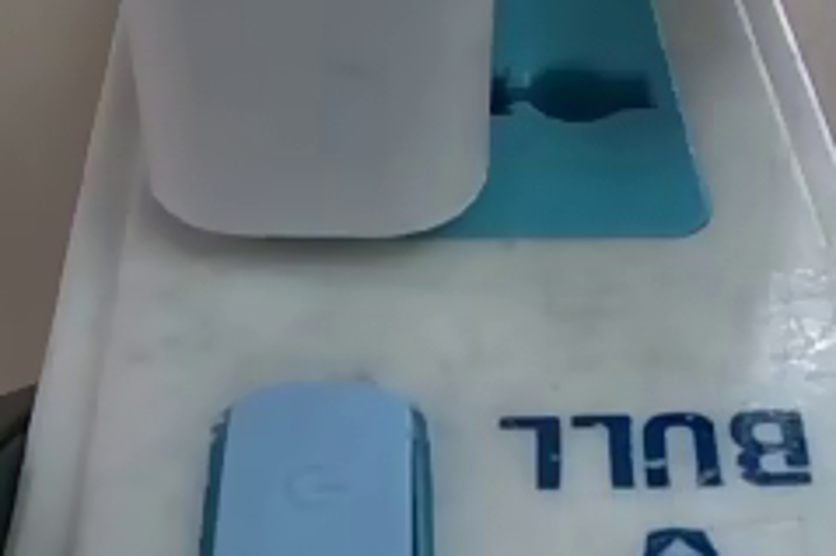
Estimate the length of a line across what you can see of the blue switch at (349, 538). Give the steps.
Real span ~ 1.3 cm
Opposite edges: (204, 538), (431, 538)
Apparent span = 431 - 204 = 227 px
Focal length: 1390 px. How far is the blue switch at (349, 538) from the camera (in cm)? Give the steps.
Depth = focal length * real span / apparent span = 1390 * 1.3 / 227 = 8.0 cm
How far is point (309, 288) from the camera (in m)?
0.092
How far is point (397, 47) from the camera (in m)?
0.086
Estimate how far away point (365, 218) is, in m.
0.093
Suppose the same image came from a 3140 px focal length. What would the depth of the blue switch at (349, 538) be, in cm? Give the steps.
Depth = focal length * real span / apparent span = 3140 * 1.3 / 227 = 18.0 cm
